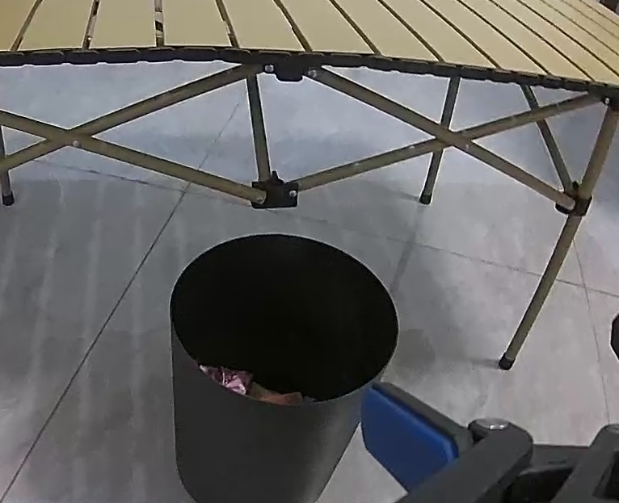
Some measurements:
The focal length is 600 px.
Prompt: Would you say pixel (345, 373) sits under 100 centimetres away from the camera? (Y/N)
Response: Y

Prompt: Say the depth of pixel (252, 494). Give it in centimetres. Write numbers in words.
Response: Sixty-one centimetres

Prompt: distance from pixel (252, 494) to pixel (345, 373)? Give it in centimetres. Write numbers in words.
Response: Seventeen centimetres

